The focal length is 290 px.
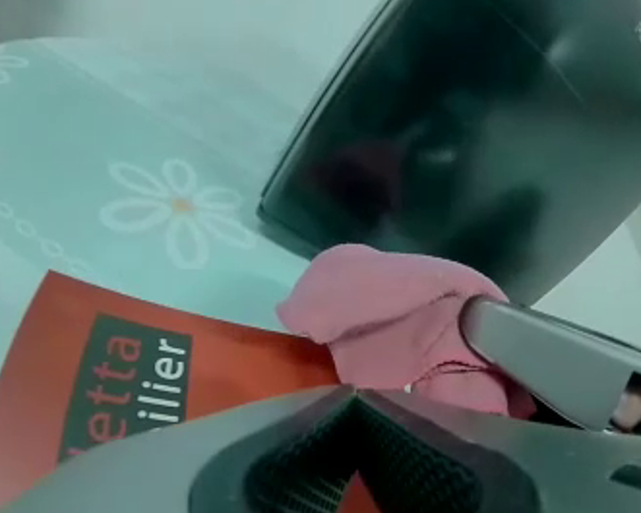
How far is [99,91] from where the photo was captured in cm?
31.4

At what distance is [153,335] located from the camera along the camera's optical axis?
0.472ft

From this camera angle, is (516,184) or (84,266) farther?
(516,184)

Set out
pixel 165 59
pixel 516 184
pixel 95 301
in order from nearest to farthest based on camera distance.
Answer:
pixel 95 301
pixel 516 184
pixel 165 59

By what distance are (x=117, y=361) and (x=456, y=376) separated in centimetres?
16.8

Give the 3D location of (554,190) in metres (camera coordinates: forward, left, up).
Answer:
(0.248, -0.248, 0.069)

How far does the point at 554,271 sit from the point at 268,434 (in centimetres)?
41.1

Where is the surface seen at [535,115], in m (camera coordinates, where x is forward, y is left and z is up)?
(0.204, -0.192, 0.128)

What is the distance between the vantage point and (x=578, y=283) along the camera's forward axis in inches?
43.05

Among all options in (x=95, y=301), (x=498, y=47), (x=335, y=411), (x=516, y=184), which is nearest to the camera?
(x=335, y=411)

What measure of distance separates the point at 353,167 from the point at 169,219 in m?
0.173

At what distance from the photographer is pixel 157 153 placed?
0.304 m

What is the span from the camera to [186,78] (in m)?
0.500

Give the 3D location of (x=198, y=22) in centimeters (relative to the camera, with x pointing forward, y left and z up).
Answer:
(62.2, 34.1, 61.2)

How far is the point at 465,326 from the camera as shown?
0.437 ft

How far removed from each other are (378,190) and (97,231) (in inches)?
9.39

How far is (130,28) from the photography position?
2.021 ft

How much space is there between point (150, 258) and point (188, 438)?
0.179 metres

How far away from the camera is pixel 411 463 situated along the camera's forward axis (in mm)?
72

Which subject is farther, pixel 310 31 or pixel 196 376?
pixel 310 31

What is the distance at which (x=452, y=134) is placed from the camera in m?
0.224

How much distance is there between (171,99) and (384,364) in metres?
0.484

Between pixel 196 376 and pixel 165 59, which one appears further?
pixel 165 59
